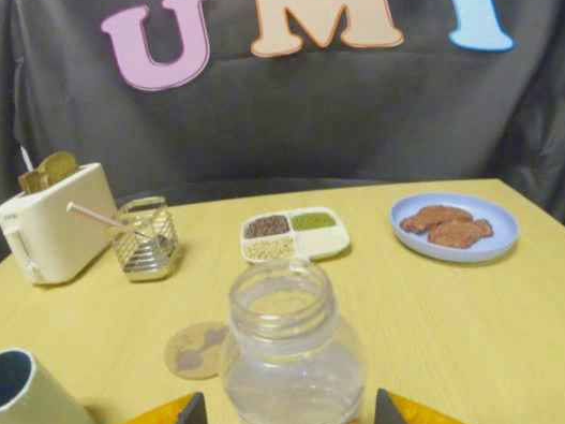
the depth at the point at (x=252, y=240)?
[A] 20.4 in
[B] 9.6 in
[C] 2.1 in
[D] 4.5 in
[A]
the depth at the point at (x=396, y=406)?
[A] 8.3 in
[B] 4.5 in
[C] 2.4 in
[B]
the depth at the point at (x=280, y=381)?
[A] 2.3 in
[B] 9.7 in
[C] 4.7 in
[C]
